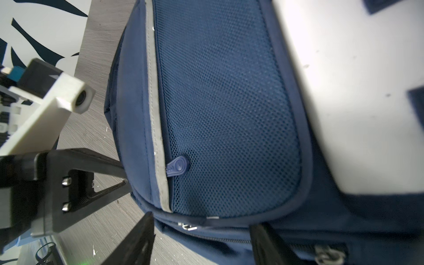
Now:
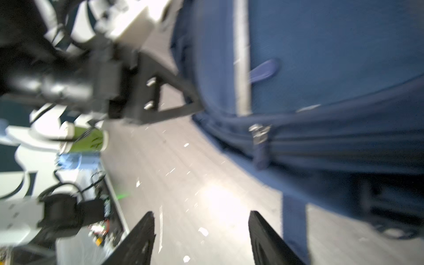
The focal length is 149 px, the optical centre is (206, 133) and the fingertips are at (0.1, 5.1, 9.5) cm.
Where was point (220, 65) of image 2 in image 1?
[142, 152]
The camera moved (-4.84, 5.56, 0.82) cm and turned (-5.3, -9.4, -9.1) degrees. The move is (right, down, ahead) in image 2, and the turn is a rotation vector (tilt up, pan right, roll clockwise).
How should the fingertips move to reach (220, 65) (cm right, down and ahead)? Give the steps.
In image 1: (142, 152)
Lens distortion: small, but non-square pixels can throw off triangulation
Estimated depth ~ 14.4 cm
Right of the camera ~ 1.4 cm
Down from the camera ~ -6.1 cm
Offset = (right, down, depth) - fingertips = (1.4, -6.1, 14.4) - (0.1, 5.1, 9.5) = (1.3, -11.2, 4.9) cm
Between the fingers? no
